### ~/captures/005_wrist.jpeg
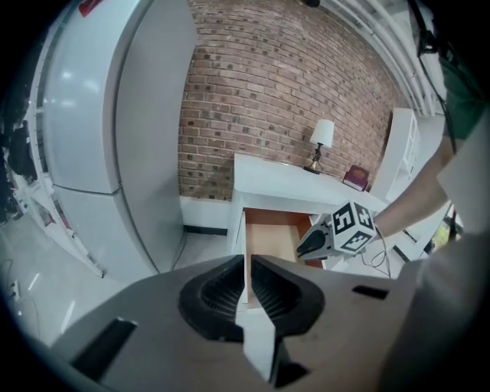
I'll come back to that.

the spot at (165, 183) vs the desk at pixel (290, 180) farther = The spot at (165, 183).
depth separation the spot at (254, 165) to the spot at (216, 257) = 12.7 inches.
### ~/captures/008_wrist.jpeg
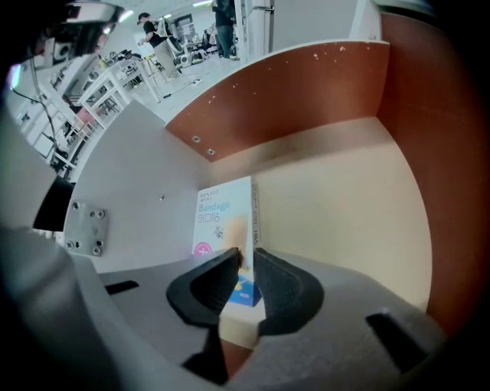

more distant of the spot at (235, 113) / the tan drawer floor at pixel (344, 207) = The spot at (235, 113).
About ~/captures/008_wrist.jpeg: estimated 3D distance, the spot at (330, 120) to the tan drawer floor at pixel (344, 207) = 4.4 inches.
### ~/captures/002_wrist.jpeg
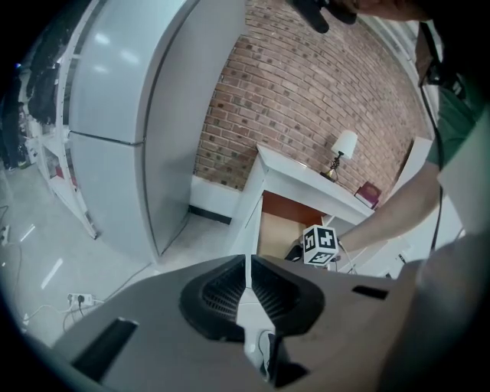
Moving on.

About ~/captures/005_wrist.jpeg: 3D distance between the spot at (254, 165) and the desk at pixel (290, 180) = 7.2 inches.
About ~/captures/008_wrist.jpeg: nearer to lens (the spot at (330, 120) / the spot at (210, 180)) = The spot at (330, 120).
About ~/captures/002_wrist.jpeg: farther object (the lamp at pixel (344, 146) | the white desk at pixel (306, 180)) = The lamp.
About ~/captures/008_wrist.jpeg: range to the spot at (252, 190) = 5.3 inches.
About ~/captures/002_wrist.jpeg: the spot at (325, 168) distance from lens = 32.9 inches.
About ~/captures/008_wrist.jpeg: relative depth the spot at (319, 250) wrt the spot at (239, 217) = -1.4 inches.
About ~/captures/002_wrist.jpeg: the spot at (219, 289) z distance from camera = 2.5 inches.
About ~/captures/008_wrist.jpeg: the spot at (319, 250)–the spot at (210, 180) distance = 6.9 inches.
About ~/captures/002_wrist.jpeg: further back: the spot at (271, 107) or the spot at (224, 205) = The spot at (224, 205).
